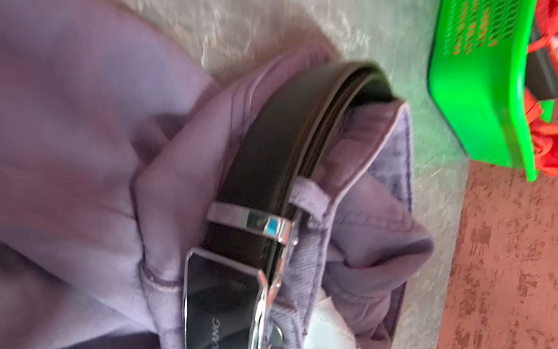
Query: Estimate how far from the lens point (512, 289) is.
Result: 0.633 metres
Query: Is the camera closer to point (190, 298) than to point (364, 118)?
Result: yep
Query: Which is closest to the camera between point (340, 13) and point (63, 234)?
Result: point (63, 234)
